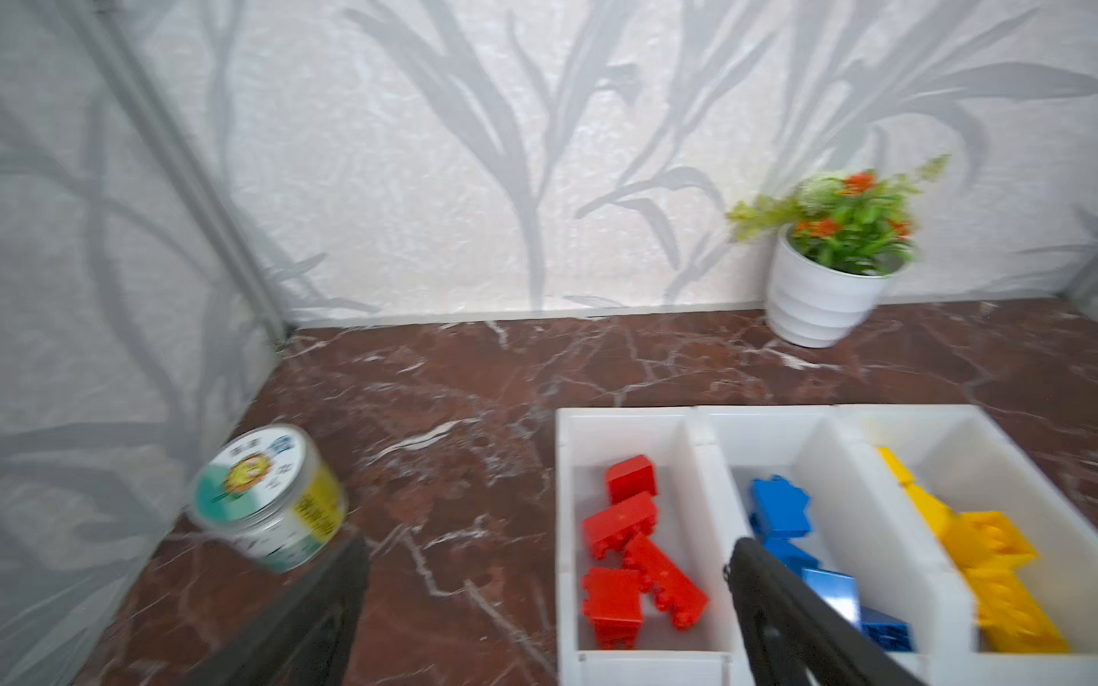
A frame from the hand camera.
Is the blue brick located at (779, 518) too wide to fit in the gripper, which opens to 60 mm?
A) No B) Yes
A)
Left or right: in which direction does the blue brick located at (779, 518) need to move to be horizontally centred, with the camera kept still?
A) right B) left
B)
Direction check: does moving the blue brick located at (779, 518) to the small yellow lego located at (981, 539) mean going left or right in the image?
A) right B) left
A)
